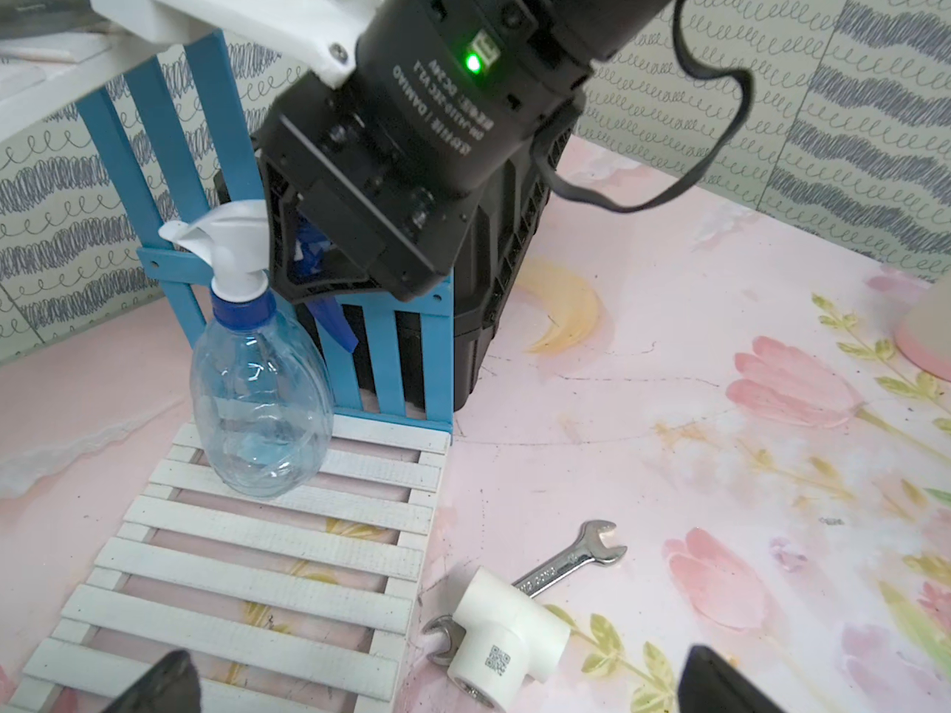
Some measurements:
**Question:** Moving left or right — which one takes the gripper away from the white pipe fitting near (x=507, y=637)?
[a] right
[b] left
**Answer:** [b] left

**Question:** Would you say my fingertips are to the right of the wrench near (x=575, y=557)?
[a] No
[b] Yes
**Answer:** [a] No

